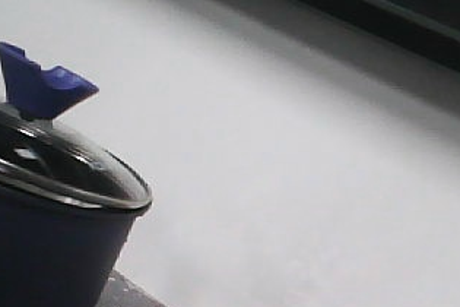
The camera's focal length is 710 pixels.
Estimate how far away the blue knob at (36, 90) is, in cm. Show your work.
Actual size: about 3.3 cm
Endpoints: (25, 119), (46, 69)
Apparent size = sqrt((46 - 25)^2 + (119 - 69)^2) = 54 px
Depth = focal length * actual size / apparent size = 710 * 3.3 / 54 = 43.4 cm
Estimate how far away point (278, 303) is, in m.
0.655
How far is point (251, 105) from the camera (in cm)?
66.7
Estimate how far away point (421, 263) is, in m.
0.598
